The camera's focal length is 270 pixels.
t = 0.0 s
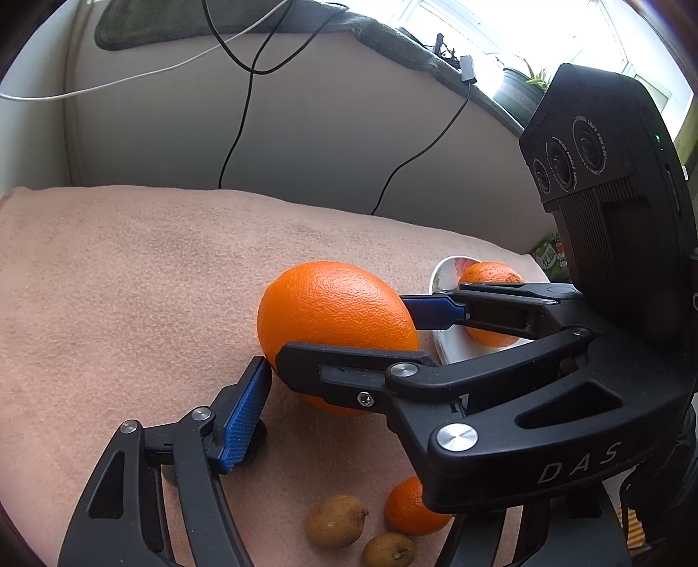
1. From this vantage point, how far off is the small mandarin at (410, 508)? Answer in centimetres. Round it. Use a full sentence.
The small mandarin at (410, 508) is at a depth of 9 cm.
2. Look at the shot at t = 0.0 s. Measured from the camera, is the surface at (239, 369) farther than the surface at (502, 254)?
Nope.
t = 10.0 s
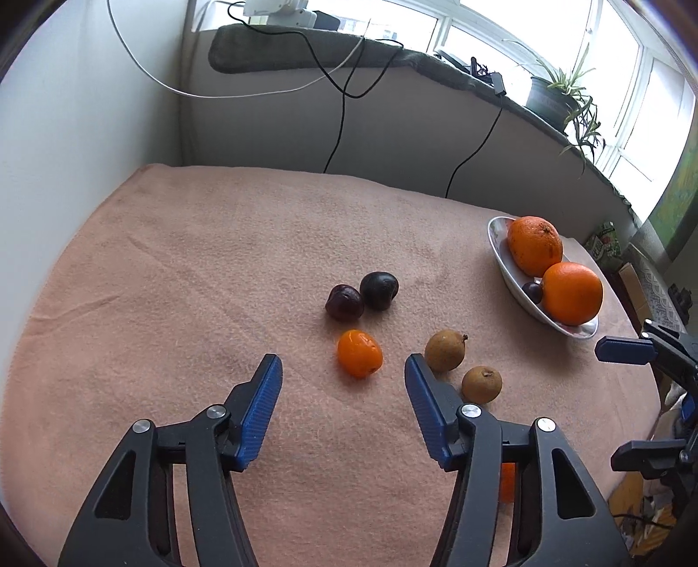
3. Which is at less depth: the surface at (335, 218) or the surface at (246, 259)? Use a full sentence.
Of the surface at (335, 218) and the surface at (246, 259), the one in front from the camera's view is the surface at (246, 259).
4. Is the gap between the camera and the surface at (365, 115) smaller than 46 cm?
Yep.
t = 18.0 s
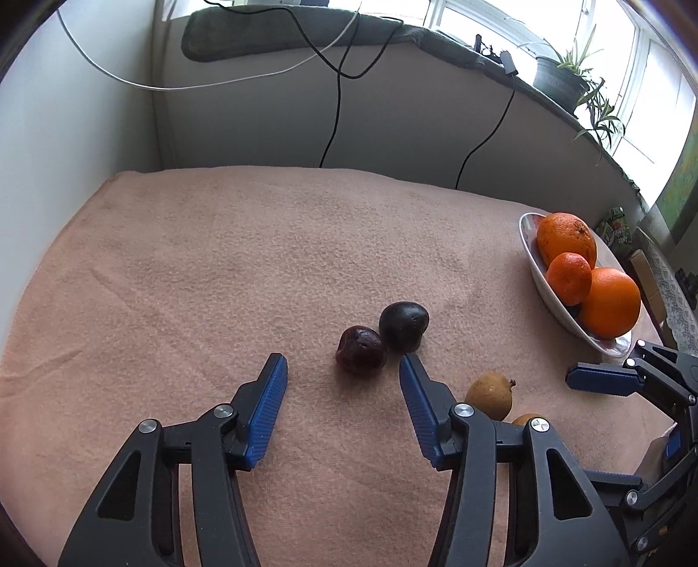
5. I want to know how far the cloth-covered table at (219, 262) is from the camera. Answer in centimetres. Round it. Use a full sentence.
Seen from the camera, the cloth-covered table at (219, 262) lies at a depth of 15 cm.
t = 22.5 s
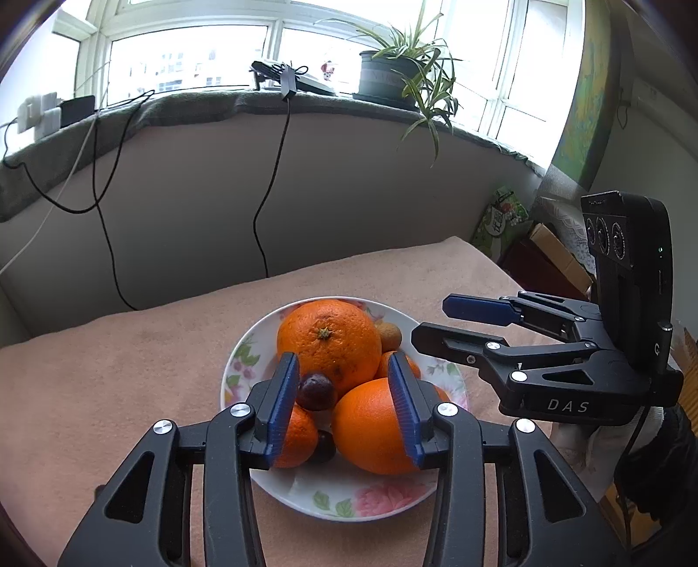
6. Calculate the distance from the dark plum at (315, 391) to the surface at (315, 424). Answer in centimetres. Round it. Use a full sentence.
The segment joining the dark plum at (315, 391) and the surface at (315, 424) has a length of 2 cm.
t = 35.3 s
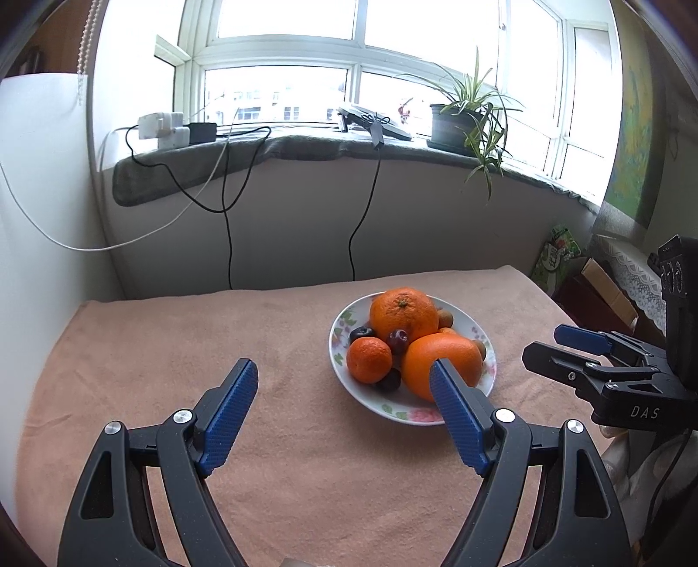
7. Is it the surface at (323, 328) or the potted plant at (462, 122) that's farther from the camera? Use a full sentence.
Between the potted plant at (462, 122) and the surface at (323, 328), the one that lies farther from the camera is the potted plant at (462, 122).
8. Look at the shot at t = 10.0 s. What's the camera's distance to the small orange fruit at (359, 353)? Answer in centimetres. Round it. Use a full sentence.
Looking through the camera, the small orange fruit at (359, 353) is about 14 cm away.
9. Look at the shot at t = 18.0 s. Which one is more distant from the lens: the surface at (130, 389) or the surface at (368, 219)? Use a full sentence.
Out of the surface at (130, 389) and the surface at (368, 219), the one further from the camera is the surface at (368, 219).
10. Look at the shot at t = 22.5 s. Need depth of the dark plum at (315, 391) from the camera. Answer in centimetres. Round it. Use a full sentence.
The estimated depth of the dark plum at (315, 391) from the camera is 14 cm.
